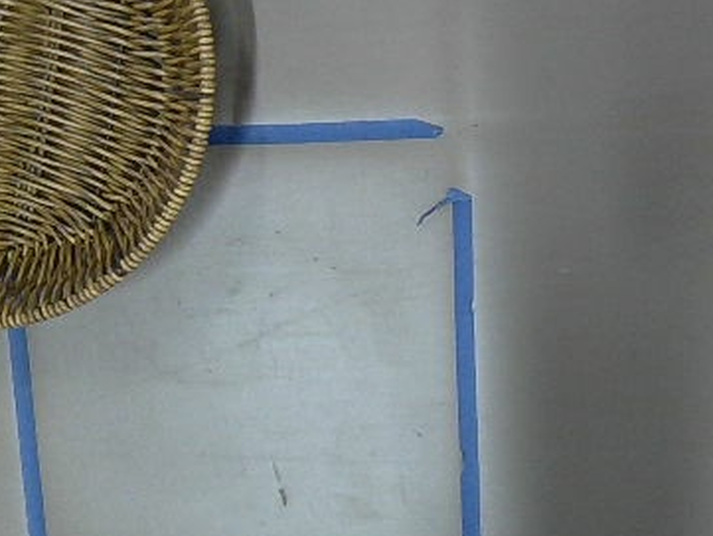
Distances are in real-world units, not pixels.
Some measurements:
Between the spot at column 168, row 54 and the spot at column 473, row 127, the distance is 15.1 cm.
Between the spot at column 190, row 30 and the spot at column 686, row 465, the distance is 32.7 cm.
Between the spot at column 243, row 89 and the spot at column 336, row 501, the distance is 21.9 cm.
